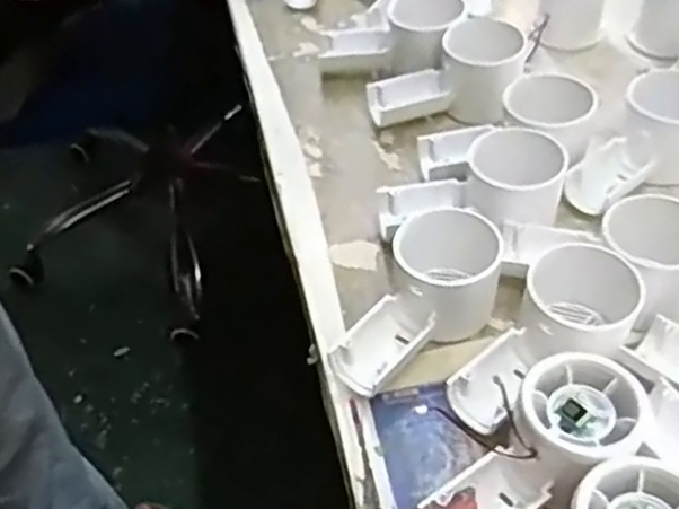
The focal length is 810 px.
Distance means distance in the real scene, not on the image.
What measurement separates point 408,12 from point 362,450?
0.36 metres

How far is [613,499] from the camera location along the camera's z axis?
344 mm

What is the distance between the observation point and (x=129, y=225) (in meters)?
1.49

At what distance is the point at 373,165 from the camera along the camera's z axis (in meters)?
0.58

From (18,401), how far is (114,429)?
608 mm

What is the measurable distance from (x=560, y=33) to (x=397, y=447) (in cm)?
40.2

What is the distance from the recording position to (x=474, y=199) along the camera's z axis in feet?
1.67

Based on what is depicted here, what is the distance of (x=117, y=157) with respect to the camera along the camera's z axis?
1759 mm

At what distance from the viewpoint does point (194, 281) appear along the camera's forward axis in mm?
1402

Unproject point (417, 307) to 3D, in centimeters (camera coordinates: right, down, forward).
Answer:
(4.4, 3.0, 45.6)

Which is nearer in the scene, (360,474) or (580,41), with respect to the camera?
(360,474)

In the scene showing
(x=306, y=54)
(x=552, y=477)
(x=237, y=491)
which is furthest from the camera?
(x=237, y=491)

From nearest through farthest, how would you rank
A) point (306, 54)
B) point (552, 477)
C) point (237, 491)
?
1. point (552, 477)
2. point (306, 54)
3. point (237, 491)

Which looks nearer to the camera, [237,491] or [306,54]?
[306,54]

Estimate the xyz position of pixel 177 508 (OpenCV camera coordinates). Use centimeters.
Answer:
(-24.4, 38.2, 118.5)

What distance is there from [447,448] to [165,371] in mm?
1026

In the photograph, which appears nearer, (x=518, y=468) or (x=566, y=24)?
(x=518, y=468)

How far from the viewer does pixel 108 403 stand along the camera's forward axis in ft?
4.36

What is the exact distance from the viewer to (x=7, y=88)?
3.574 ft

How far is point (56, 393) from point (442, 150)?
98.1 cm

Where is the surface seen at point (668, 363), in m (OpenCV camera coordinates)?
(0.179, 0.060, 0.439)

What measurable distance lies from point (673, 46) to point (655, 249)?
0.26 metres

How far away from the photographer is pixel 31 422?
0.71 m
